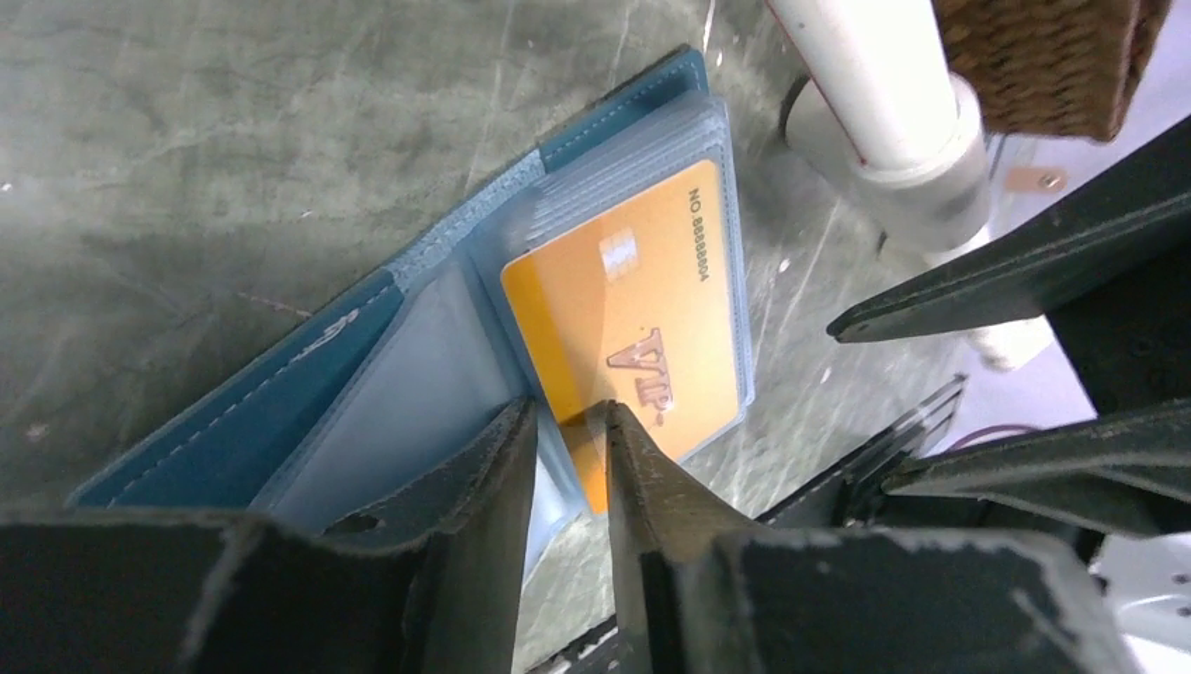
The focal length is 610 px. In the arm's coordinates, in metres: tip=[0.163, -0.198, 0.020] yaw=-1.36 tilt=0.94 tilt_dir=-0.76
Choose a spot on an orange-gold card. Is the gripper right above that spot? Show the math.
Orange-gold card: pixel (618, 294)
Going straight down, the gripper lands at: (569, 411)
Gap right in the picture ≈ 0.005 m
Gap up in the picture ≈ 0.032 m
Picture right, in the arm's axes = (cos(yaw), sin(yaw)) = (cos(-1.36), sin(-1.36)) = (0.209, -0.978)
Picture up, in the arm's axes = (-sin(yaw), cos(yaw)) = (0.978, 0.209)
Move = gap right × picture right + gap up × picture up = 0.005 × (0.209, -0.978) + 0.032 × (0.978, 0.209) = (0.032, 0.002) m
Target = tip + move = (0.163, -0.198) + (0.032, 0.002) = (0.195, -0.196) m
Length of the move = √(0.032² + 0.002²) = 0.032 m
Lined up (within 0.02 m)? 0.032 ≥ 0.02, so no
